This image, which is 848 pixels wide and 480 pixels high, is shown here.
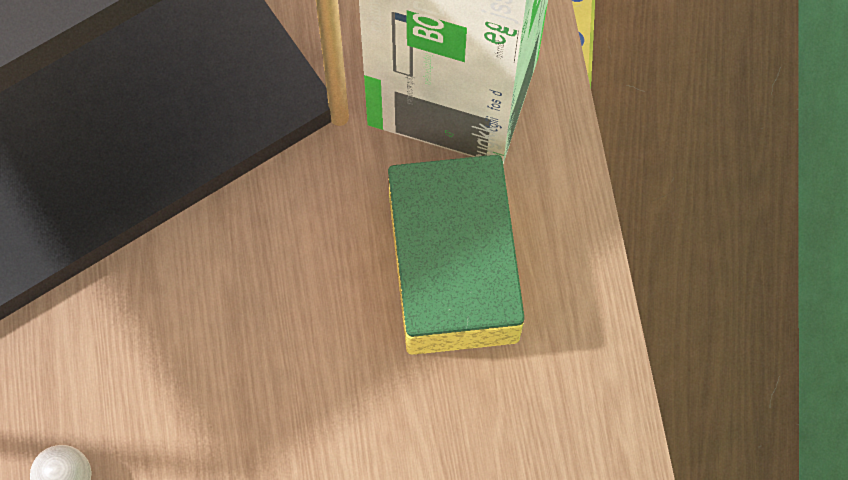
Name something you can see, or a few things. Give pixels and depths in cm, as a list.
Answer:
- sponge (455, 254): 75.0 cm

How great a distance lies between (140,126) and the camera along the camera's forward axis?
31.34 inches

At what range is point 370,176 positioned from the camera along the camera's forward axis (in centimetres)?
80.5

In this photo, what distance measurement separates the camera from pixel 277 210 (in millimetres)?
799

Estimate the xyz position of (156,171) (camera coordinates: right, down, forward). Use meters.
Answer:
(-0.136, -0.035, 0.788)

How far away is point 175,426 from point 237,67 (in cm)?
18.9

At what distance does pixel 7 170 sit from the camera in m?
0.787

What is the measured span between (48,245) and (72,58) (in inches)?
4.08

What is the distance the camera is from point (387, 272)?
0.788m

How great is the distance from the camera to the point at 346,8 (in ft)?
2.750

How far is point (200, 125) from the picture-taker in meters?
0.796

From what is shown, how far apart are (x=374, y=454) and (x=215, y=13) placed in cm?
24.8

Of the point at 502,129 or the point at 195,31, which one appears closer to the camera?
the point at 502,129

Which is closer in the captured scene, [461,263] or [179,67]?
[461,263]

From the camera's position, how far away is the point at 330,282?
0.786 m

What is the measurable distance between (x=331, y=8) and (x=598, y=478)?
0.852 feet

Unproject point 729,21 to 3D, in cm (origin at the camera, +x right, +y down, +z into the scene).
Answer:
(29.8, -21.3, 151.1)
